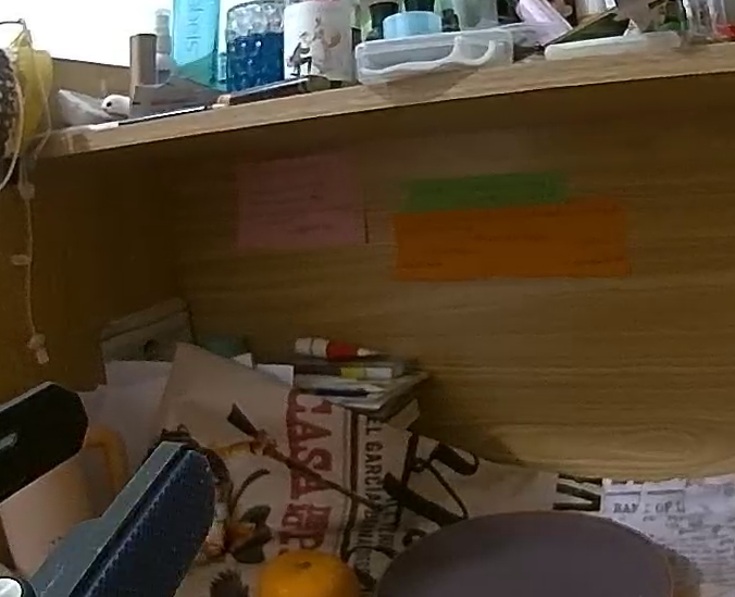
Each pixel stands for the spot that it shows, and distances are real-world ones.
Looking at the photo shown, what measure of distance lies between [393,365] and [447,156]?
0.192m

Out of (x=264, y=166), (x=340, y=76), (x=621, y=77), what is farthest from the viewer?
(x=264, y=166)

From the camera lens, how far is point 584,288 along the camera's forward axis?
540 mm

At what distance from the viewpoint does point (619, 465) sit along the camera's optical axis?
1.802 ft

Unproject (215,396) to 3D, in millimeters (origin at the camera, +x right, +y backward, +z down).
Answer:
(-129, -549, 82)

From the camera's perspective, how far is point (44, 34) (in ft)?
2.662

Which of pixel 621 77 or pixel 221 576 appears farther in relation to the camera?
pixel 221 576

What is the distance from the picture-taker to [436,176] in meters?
0.583

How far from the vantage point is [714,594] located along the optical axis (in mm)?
369

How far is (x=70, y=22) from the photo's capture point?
0.783 m

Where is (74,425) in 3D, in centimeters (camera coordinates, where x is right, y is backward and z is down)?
(-7.4, -15.4, 3.2)

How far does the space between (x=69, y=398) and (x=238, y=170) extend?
54.8 cm

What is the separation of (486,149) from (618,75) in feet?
0.846

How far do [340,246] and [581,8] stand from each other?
0.311 metres

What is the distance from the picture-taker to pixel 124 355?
64.0 centimetres

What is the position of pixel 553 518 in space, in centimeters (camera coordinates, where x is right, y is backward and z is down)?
(14.0, -48.7, 17.3)

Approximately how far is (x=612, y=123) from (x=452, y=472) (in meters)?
0.319

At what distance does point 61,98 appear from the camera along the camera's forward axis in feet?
1.651

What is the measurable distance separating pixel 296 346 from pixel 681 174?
39.1cm

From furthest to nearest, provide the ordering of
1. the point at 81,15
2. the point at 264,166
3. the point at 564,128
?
the point at 81,15 > the point at 264,166 > the point at 564,128

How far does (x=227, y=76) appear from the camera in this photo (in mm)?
456

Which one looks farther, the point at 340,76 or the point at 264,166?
the point at 264,166
